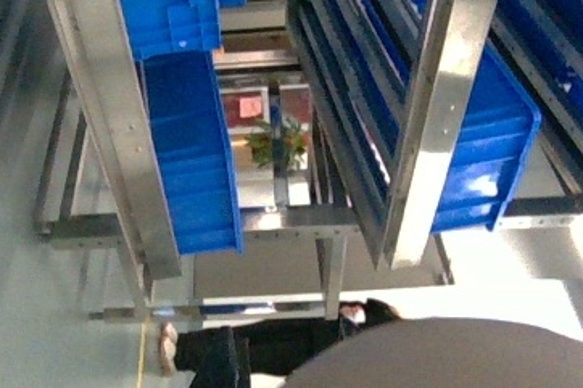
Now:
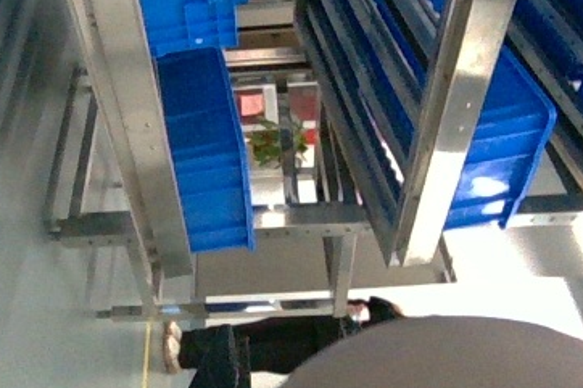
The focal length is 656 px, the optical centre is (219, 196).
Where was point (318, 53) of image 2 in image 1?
[309, 56]
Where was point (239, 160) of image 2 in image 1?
[225, 162]
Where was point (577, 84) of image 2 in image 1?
[567, 87]
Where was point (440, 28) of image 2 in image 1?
[422, 30]
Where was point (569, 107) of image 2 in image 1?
[559, 109]
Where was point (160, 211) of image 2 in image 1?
[146, 213]
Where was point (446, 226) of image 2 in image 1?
[434, 228]
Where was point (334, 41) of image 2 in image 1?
[324, 43]
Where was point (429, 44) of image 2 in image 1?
[412, 46]
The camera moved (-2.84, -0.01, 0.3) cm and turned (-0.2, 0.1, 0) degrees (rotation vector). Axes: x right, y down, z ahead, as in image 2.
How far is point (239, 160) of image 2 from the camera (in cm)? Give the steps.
In image 1: (225, 162)
Lens distortion: small
Corrected for the turn = (225, 162) rotated by (0.2, -0.1, 0) degrees = (224, 160)
Shift in x = 224 − 239 = -15 px
Pixels from centre = 224 − 219 = 5 px
Depth = (focal length × move right − pixels from centre × move ahead) ÷ shift = (656 × (-2.84) − 5 × 0.3) ÷ (-15) = (-1863.04 − 1.5) ÷ (-15) = -1864.54 ÷ (-15) = 124.3 cm
